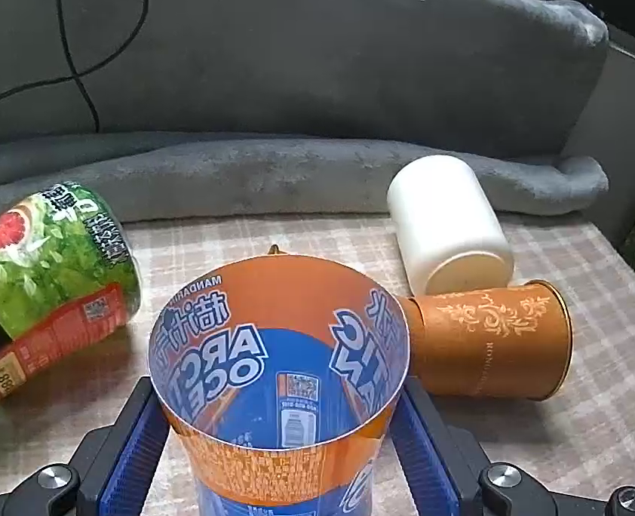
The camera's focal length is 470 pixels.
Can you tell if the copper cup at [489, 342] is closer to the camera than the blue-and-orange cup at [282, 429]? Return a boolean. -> False
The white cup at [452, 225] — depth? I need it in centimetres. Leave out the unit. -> 27.6
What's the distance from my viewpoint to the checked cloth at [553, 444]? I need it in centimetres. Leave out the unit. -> 24.0
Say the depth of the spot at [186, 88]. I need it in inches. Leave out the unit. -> 12.2
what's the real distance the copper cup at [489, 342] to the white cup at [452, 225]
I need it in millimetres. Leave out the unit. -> 83
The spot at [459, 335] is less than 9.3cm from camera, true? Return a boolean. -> False
